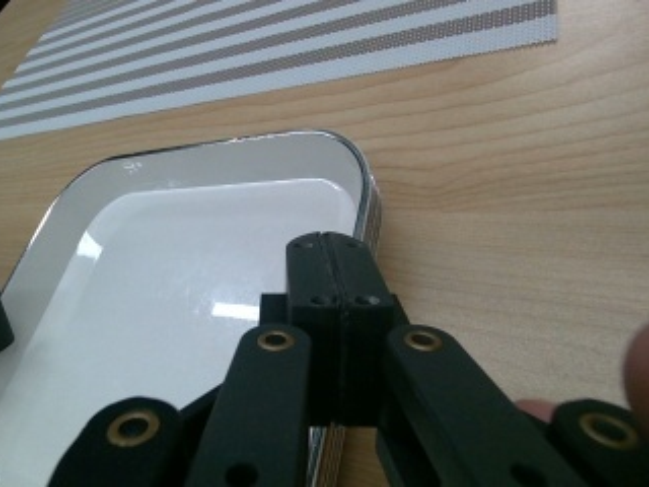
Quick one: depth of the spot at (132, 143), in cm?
Roughly 25.3 cm.
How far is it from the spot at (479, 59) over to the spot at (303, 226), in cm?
Roughly 10.1 cm.
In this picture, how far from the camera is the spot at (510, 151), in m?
I'd say 0.158 m.
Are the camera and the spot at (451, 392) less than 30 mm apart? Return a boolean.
False
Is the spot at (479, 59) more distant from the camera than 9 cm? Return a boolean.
True
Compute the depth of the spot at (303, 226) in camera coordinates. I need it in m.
It's about 0.165 m away.
